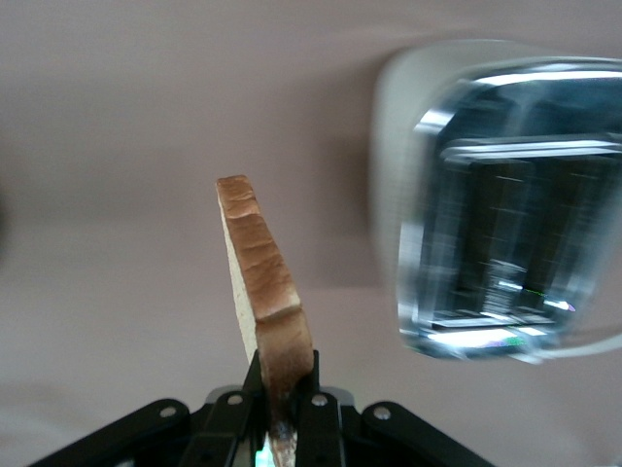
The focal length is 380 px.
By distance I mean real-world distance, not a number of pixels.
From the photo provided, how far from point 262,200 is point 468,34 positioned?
0.277m

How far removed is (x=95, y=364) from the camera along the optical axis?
1.949 feet

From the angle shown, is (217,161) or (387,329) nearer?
(217,161)

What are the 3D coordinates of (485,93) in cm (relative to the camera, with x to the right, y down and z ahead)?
(10.1, -8.3, 22.0)

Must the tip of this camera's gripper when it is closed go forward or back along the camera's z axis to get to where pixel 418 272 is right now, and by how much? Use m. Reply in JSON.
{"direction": "forward", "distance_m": 0.126}

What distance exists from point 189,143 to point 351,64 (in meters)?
0.193

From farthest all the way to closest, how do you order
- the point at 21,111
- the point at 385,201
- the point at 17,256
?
1. the point at 17,256
2. the point at 21,111
3. the point at 385,201

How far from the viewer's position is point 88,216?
18.11 inches

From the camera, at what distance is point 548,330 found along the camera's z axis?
0.317 m

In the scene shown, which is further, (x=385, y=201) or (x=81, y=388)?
(x=81, y=388)

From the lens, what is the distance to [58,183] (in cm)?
43.7

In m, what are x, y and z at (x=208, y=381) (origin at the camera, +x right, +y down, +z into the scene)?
(-0.174, 0.243, 0.620)

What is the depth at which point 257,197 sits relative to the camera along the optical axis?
1.474 ft

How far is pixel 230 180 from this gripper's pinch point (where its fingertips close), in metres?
0.091

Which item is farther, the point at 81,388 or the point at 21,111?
the point at 81,388

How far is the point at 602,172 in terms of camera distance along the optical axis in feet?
0.816

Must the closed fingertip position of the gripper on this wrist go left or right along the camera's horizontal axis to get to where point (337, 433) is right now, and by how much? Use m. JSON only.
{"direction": "right", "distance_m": 0.017}

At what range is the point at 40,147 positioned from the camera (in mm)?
415

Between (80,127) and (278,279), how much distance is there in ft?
1.276

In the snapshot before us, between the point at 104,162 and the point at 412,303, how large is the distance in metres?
0.367

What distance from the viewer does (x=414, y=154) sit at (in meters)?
0.246

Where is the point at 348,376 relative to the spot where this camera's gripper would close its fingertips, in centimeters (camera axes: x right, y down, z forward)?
(6.8, 17.2, 45.4)

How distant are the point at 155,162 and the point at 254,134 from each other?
0.392 ft

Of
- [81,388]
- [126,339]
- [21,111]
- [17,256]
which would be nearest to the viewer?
[21,111]

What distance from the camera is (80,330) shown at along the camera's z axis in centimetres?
55.6

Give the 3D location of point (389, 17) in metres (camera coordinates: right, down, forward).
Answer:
(0.072, -0.207, 0.355)

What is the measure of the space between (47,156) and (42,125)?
34 mm
